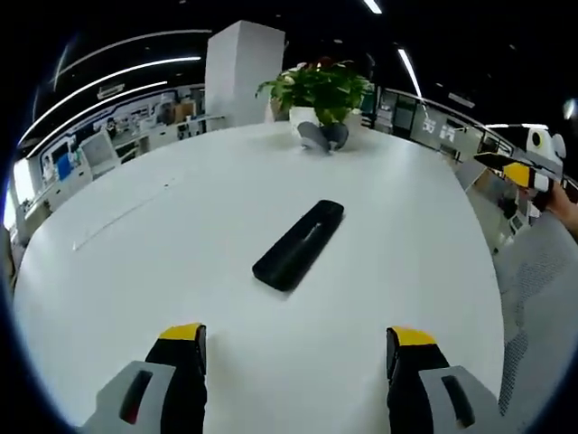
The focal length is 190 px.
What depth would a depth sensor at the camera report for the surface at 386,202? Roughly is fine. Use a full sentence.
The surface at 386,202 is at a depth of 30 centimetres.
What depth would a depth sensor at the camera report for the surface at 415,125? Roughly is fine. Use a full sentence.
The surface at 415,125 is at a depth of 436 centimetres.
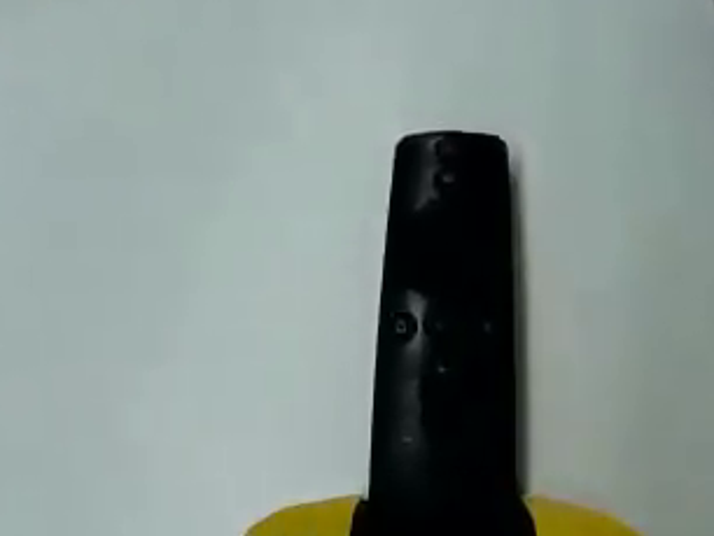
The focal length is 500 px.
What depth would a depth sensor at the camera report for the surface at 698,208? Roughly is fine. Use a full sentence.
The surface at 698,208 is at a depth of 14 centimetres.
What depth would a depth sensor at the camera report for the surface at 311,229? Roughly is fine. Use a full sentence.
The surface at 311,229 is at a depth of 17 centimetres.
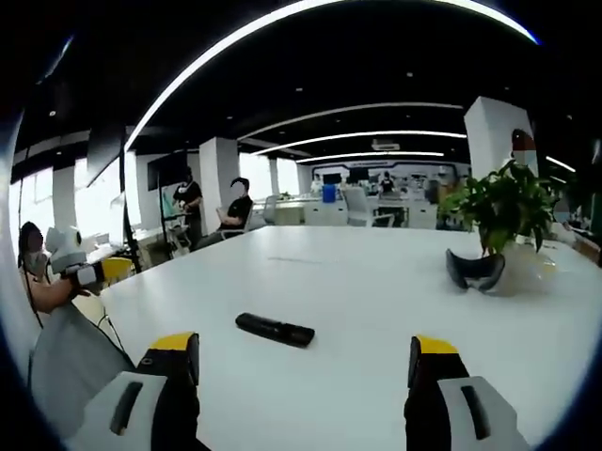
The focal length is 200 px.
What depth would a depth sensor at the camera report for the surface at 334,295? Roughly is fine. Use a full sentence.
The surface at 334,295 is at a depth of 42 centimetres.
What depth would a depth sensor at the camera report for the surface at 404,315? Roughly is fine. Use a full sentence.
The surface at 404,315 is at a depth of 32 centimetres.
